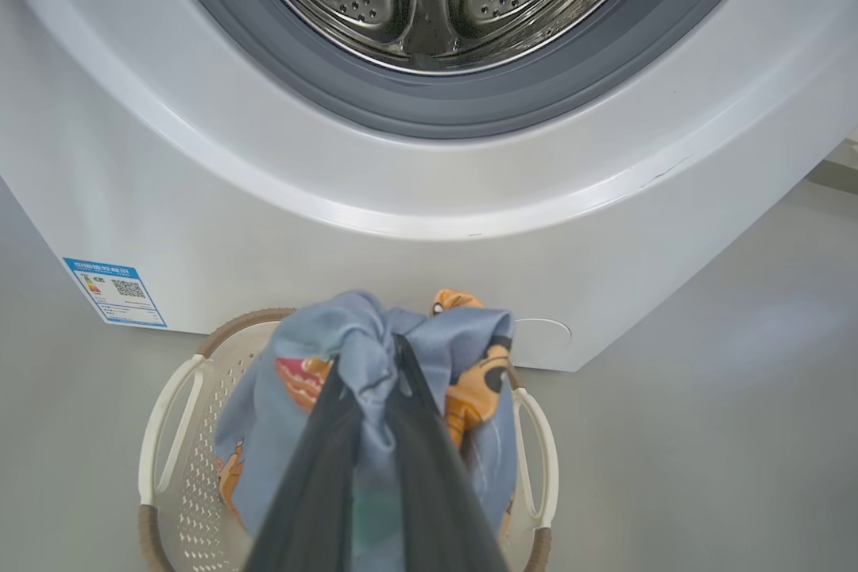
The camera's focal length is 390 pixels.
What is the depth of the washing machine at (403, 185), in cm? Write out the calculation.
Physical span ≈ 55.8 cm
Edge pixels: (9, 185), (793, 185)
Span in the image = 793 − 9 = 784 px
Depth = focal length × physical span ÷ span in the image = 390 × 55.8 ÷ 784 = 27.8 cm
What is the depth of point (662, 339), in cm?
58.2
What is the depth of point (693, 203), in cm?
27.8
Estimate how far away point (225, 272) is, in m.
0.349
